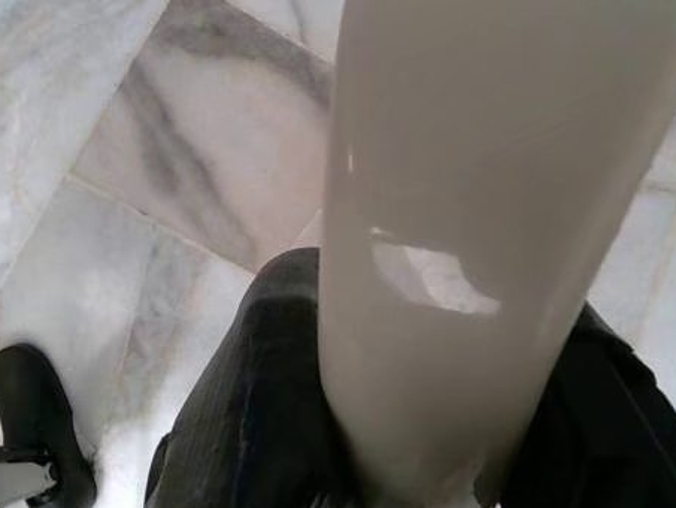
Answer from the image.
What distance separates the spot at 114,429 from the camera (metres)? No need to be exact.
Roughly 0.64 metres from the viewpoint.
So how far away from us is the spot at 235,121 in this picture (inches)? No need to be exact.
Approximately 25 inches.
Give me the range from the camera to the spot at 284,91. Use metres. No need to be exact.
Somewhere near 0.63 metres.
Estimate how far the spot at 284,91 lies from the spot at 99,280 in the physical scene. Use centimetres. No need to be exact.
It's about 28 centimetres.
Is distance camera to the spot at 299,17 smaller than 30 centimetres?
no
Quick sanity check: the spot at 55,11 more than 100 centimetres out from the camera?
no
